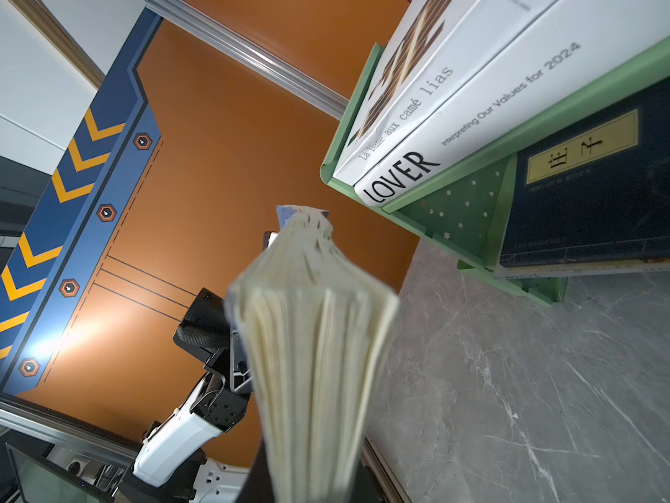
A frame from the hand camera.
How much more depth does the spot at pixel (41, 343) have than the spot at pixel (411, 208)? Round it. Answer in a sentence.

The range offset of the spot at pixel (41, 343) beyond the spot at pixel (411, 208) is 10 inches.

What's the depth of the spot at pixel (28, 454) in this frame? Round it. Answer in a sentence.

The estimated depth of the spot at pixel (28, 454) from the camera is 20 inches.

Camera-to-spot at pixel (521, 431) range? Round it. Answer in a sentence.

From where the picture was taken, the spot at pixel (521, 431) is about 15 inches away.

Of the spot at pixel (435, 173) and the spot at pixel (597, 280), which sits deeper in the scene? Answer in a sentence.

Comparing how far the spot at pixel (435, 173) and the spot at pixel (597, 280) are from the camera, the farther is the spot at pixel (597, 280).

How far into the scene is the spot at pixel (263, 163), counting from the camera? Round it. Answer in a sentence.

The depth of the spot at pixel (263, 163) is 30 inches.

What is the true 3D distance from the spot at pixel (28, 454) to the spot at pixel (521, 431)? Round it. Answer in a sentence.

The segment joining the spot at pixel (28, 454) and the spot at pixel (521, 431) has a length of 34 inches.

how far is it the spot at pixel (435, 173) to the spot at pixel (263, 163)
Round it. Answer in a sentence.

The distance of the spot at pixel (435, 173) from the spot at pixel (263, 163) is about 25 inches.

